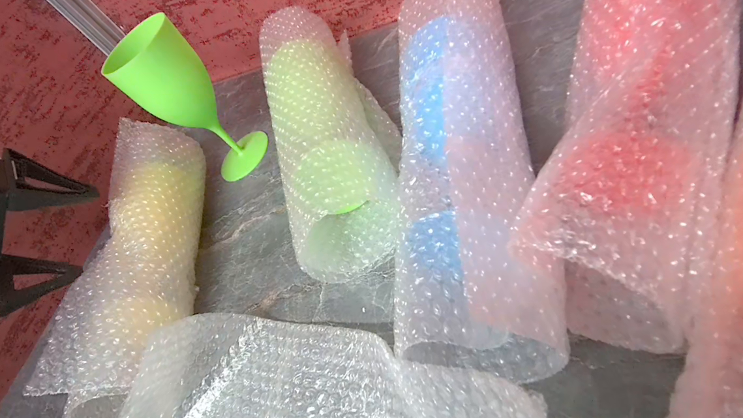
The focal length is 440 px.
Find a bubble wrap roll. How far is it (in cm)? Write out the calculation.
Location: (133, 291)
Endpoints: (88, 266), (192, 303)
Apparent size = √((192 - 88)² + (303 - 266)²) = 110 px
Physical size ≈ 10.1 cm
Depth = focal length · physical size / apparent size = 440 · 10.1 / 110 = 40.4 cm
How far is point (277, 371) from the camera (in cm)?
35.1
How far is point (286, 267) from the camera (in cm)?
41.7
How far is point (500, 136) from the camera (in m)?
0.278
